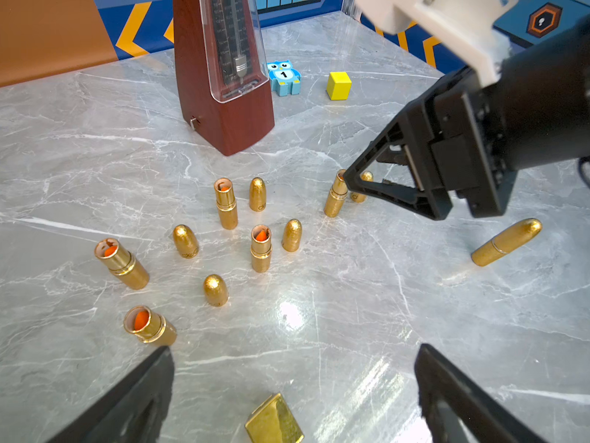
Of point (414,281) and point (191,411), the camera is farther from point (414,281).
Point (218,40) has a depth from the camera of 244 millimeters.
In camera coordinates, point (254,195) has a depth of 266 millimeters.
Between point (191,411) and point (218,40), the distance is 305 millimeters.
Point (100,43) appears at a camera distance of 406 millimeters.
Straight-line distance, point (414,281) to point (312,168): 175 millimeters.
